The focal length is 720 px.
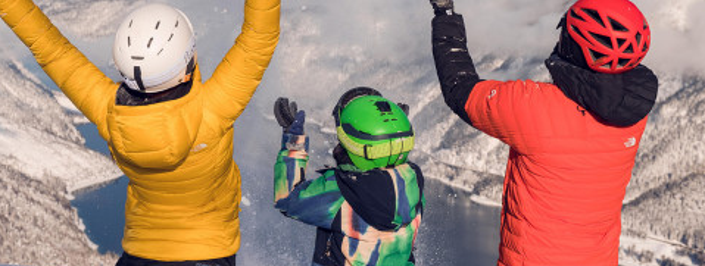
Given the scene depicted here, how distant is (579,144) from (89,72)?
3.31m

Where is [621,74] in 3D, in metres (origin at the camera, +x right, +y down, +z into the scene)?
(1.77, -0.39, 4.80)

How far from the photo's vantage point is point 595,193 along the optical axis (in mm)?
5135

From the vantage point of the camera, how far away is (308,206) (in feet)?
18.0

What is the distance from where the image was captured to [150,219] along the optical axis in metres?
4.97

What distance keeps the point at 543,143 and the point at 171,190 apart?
2546 mm

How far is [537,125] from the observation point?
489cm

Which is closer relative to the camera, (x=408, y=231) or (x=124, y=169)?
(x=124, y=169)

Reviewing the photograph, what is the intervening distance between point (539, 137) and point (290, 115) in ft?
7.41

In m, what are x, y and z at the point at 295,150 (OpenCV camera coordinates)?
(-0.46, 0.14, 5.71)

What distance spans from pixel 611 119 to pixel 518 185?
812 mm

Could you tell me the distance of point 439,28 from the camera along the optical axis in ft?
17.0

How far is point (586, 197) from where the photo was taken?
5117 millimetres

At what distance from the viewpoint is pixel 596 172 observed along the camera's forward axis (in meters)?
5.05

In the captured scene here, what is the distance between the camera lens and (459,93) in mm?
5010

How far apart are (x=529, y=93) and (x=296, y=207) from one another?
1931mm

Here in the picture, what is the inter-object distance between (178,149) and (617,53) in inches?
112

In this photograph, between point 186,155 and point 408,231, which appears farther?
point 408,231

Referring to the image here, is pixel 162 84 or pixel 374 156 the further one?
pixel 374 156

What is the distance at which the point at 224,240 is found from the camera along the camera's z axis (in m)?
5.05

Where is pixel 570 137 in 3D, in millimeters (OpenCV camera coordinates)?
(1467, 28, 4917)
